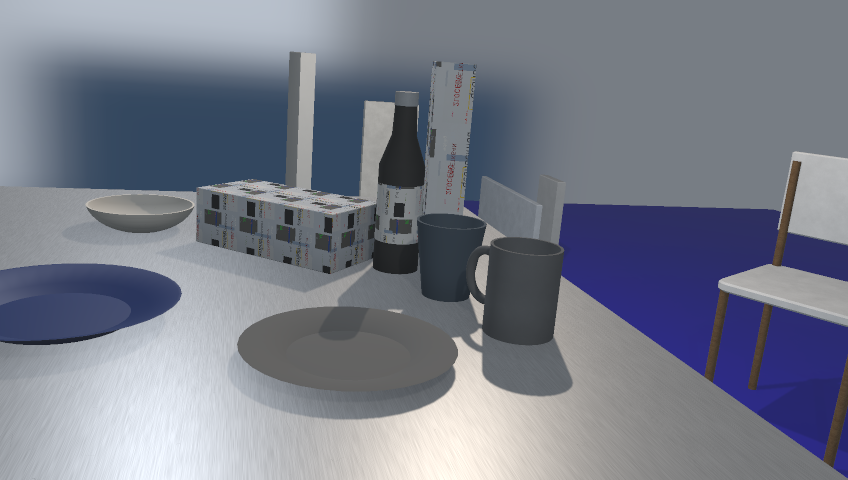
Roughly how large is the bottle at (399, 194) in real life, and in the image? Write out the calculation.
Physical size ≈ 23.2 cm
Endpoints: (394, 273), (407, 91)
Size in the image = √((407 − 394)² + (273 − 91)²) = 182 px
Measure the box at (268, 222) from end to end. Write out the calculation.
Physical size ≈ 25.1 cm
Endpoints: (196, 209), (373, 241)
Size in the image = √((373 − 196)² + (241 − 209)²) = 180 px
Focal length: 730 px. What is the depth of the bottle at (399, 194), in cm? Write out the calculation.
Depth = focal length × physical size / size in the image = 730 × 23.2 / 182 = 93.1 cm
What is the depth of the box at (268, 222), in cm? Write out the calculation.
Depth = focal length × physical size / size in the image = 730 × 25.1 / 180 = 101.8 cm
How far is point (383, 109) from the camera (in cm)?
398.5
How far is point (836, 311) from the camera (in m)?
2.018
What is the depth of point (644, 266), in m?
4.171
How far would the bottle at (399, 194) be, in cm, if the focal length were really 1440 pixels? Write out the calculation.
Depth = focal length × physical size / size in the image = 1440 × 23.2 / 182 = 183.6 cm
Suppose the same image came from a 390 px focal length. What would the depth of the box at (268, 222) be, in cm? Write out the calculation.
Depth = focal length × physical size / size in the image = 390 × 25.1 / 180 = 54.4 cm
